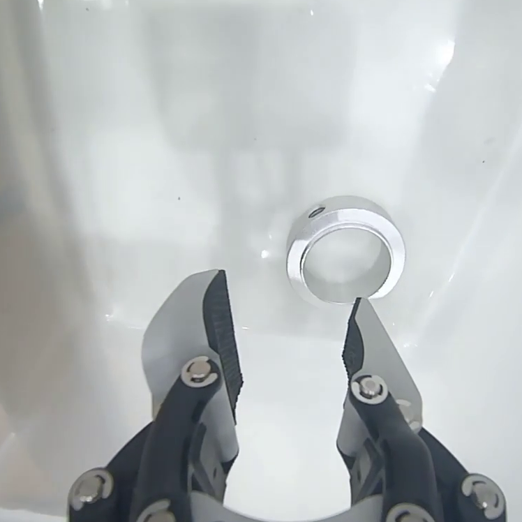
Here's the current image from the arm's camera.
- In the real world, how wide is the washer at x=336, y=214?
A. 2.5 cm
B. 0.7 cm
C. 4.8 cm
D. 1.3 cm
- C.
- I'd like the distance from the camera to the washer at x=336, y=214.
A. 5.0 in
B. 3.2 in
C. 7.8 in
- A.
